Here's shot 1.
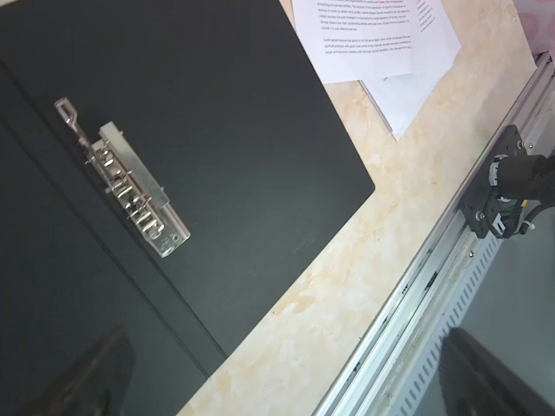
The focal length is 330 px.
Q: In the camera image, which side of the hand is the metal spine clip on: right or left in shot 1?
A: left
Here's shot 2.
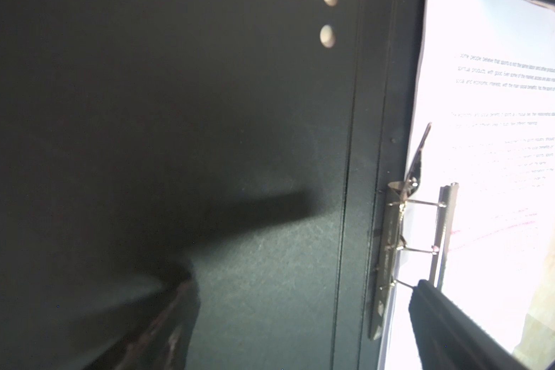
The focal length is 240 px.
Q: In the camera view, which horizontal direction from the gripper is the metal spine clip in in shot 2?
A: right
